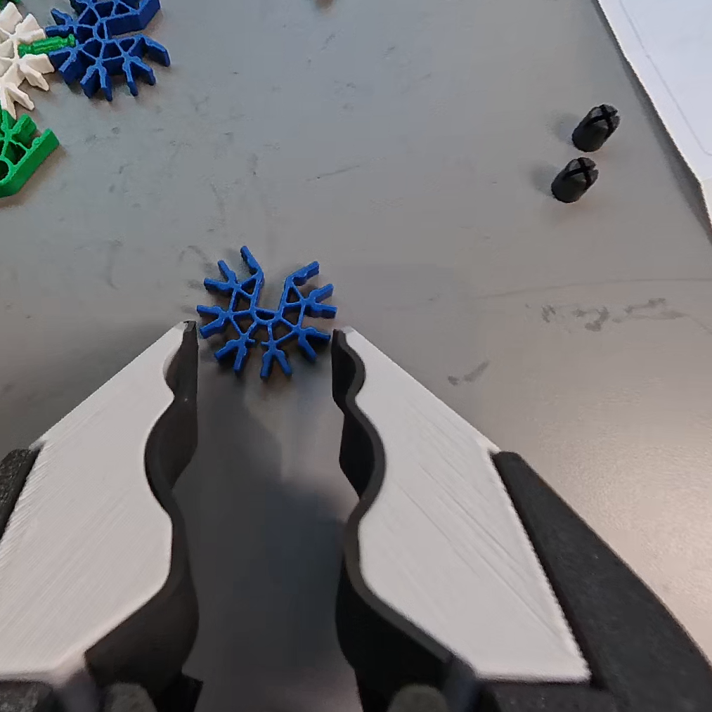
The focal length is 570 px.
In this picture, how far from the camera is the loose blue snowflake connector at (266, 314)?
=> 155 mm
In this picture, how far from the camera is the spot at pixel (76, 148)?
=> 164 mm
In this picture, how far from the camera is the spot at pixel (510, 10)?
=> 187 mm
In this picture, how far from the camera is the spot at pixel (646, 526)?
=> 158 mm
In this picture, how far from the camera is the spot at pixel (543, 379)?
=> 164 mm
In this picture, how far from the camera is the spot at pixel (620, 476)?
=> 160 mm
